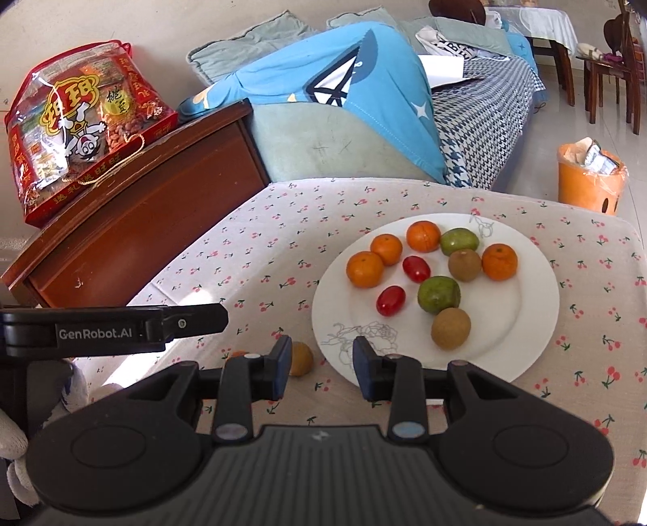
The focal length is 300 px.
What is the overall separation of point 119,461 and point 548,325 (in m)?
0.23

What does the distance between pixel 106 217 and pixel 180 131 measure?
170 mm

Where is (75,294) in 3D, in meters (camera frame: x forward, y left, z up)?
(0.338, 0.361, -0.033)

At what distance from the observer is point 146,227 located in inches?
15.94

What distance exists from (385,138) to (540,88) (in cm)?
166.8

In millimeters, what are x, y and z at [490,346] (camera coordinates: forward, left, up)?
(178, -117, -51)

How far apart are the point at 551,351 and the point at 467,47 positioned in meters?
1.70

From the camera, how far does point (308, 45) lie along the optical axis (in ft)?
1.06

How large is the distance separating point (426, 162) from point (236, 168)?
12.75 inches

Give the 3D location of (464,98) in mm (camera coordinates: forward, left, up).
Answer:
(539, -328, 392)

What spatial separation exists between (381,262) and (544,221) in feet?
0.63

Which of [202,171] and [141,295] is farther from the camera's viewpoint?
[202,171]

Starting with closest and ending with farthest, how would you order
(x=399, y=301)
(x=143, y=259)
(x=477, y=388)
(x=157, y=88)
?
(x=477, y=388) < (x=399, y=301) < (x=143, y=259) < (x=157, y=88)

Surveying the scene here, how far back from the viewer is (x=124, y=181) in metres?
0.35

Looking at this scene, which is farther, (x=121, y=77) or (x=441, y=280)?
(x=121, y=77)

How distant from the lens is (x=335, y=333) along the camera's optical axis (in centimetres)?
22.9

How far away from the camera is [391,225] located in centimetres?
30.9

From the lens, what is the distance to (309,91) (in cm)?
36.8

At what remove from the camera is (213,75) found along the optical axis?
0.60 m

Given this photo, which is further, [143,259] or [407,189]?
[143,259]

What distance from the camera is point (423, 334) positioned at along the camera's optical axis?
210mm

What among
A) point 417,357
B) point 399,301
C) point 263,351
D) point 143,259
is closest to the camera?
point 417,357

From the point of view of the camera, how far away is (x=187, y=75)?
695 mm
